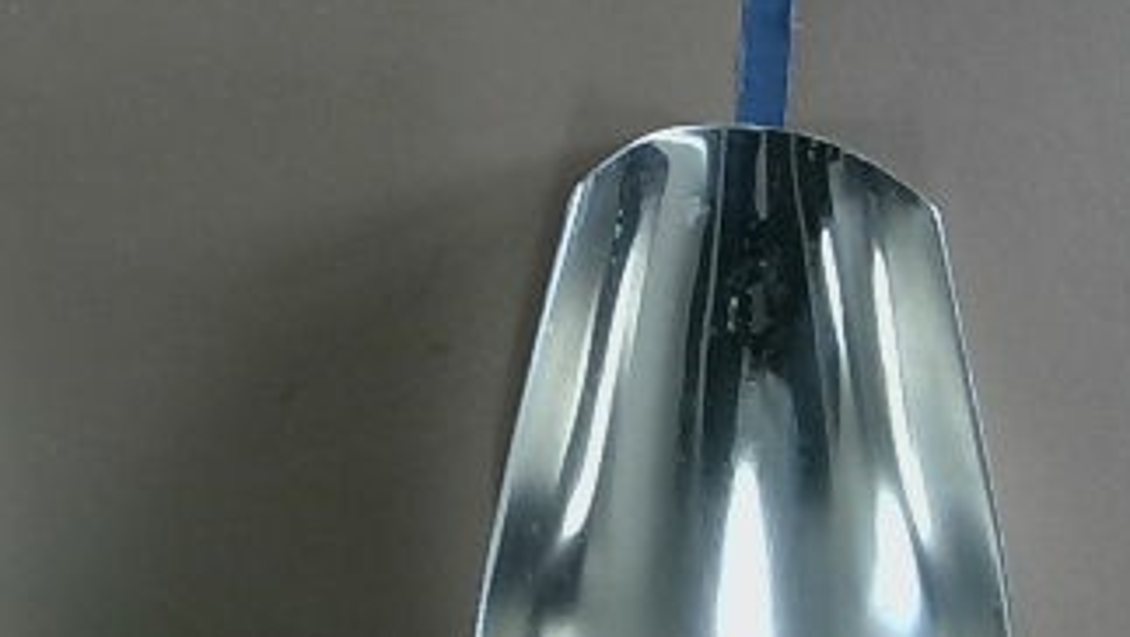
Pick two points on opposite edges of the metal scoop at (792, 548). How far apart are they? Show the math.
Actual span ≈ 9.4 cm
Opposite edges: (499, 524), (998, 565)
Span in pixels = sqrt((998 - 499)^2 + (565 - 524)^2) = 501 px
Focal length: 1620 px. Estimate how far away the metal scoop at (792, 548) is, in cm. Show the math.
Depth = focal length * actual span / span in pixels = 1620 * 9.4 / 501 = 30.4 cm
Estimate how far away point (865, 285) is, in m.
0.311
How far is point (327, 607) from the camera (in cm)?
33.1
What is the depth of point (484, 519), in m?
0.329
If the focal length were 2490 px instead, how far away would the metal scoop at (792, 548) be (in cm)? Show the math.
Depth = focal length * actual span / span in pixels = 2490 * 9.4 / 501 = 46.7 cm
